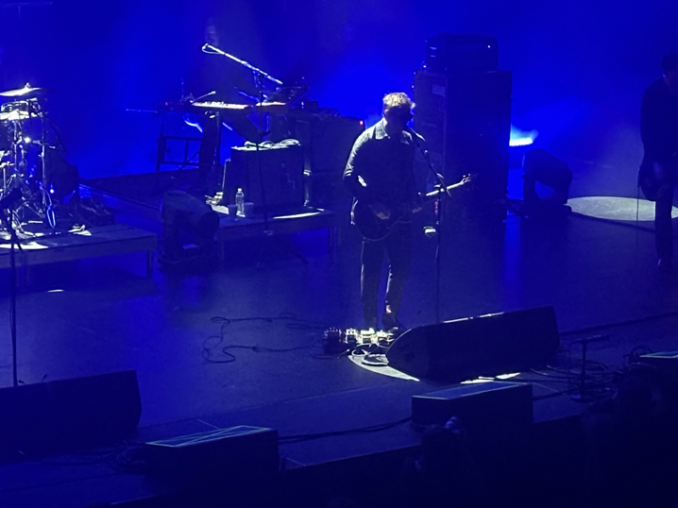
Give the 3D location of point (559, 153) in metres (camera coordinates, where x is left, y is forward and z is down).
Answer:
(-2.59, 17.48, -1.18)

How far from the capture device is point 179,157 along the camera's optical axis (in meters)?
16.7

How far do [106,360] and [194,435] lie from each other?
2423mm

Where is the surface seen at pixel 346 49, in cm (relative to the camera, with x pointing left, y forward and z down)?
(-8, 1678, -230)

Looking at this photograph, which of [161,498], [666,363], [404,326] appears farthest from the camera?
[404,326]

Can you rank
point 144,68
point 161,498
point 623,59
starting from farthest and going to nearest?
1. point 623,59
2. point 144,68
3. point 161,498

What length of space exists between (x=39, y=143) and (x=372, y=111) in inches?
261

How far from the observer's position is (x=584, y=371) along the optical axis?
818 centimetres

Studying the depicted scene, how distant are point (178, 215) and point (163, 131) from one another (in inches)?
143

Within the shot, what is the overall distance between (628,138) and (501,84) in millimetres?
4939

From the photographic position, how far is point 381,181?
9.05 metres

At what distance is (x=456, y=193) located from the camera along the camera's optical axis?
32.4 ft

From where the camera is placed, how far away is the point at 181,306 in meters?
10.3

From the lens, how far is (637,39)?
1892cm

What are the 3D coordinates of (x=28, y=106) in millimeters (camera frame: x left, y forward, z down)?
(2391, 11580, -1141)

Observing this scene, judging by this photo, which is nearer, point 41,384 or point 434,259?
point 41,384

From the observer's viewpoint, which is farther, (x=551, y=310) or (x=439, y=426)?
(x=551, y=310)

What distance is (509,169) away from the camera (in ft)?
53.2

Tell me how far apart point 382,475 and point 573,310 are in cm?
352

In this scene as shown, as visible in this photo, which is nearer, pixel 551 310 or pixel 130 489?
pixel 130 489

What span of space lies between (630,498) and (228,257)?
18.9 ft

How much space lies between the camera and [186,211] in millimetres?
11279

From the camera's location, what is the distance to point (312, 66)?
16.5m
